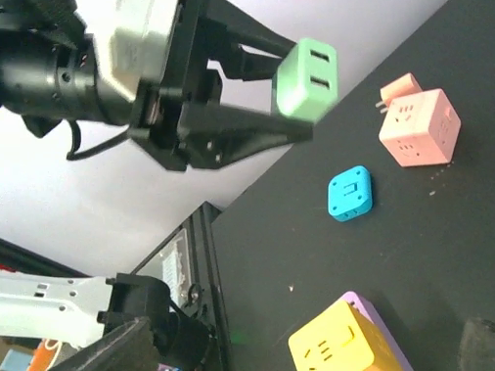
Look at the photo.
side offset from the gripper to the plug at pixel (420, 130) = 116 millimeters to the right
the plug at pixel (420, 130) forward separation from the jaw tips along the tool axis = 313 millimeters
